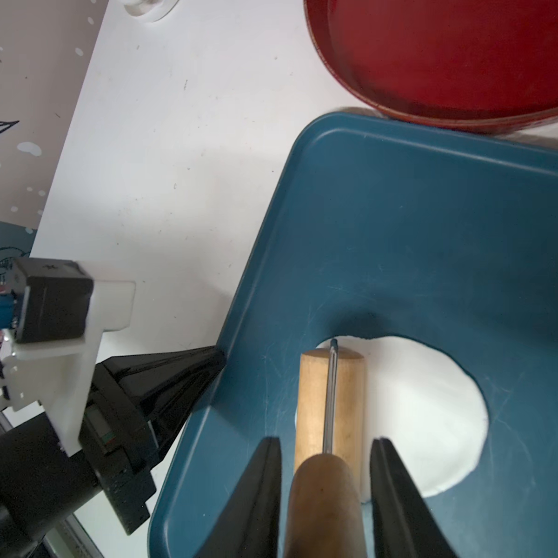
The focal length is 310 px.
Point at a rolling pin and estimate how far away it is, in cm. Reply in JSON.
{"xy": [335, 421], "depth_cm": 16.7}
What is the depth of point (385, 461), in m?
0.08
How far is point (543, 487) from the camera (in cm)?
16.0
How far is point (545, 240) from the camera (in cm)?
17.5
